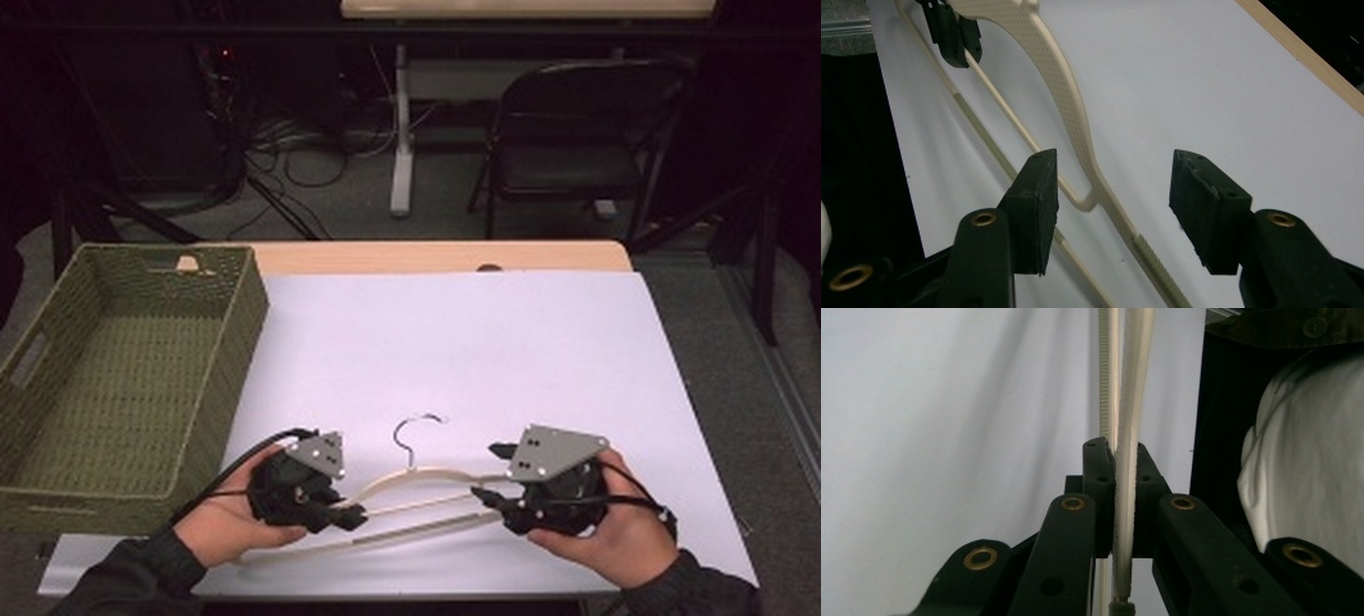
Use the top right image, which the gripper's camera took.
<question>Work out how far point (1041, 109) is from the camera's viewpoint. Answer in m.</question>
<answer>Roughly 0.261 m from the viewpoint.</answer>
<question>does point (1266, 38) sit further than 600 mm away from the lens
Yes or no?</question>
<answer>No</answer>
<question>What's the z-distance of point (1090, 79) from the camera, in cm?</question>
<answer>Depth: 29.6 cm.</answer>
